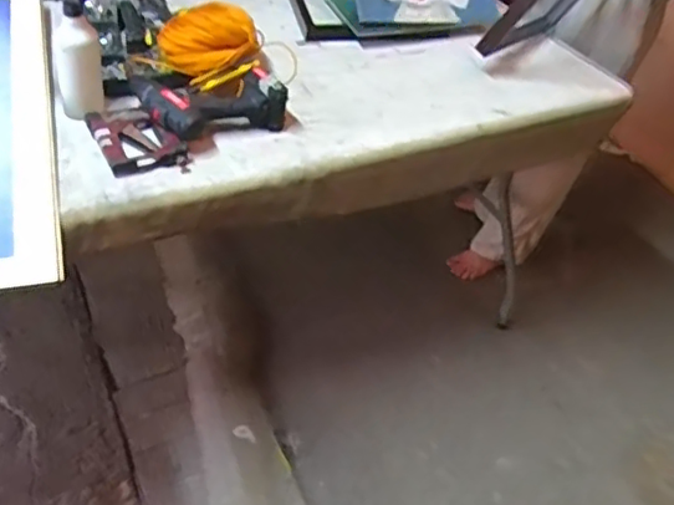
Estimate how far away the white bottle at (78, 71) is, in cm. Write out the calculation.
Opposite edges: (63, 9), (71, 119)
Real span parallel to the image plane ≈ 17.9 cm
Span in pixels = √((71 - 63)² + (119 - 9)²) = 110 px
Focal length ≈ 730 px
Depth = focal length × real span / span in pixels = 730 × 17.9 / 110 = 118.8 cm
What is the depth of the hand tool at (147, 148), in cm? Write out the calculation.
Opposite edges: (86, 117), (187, 169)
Real span parallel to the image plane ≈ 18.4 cm
Span in pixels = √((187 - 86)² + (169 - 117)²) = 114 px
Depth = focal length × real span / span in pixels = 730 × 18.4 / 114 = 117.8 cm
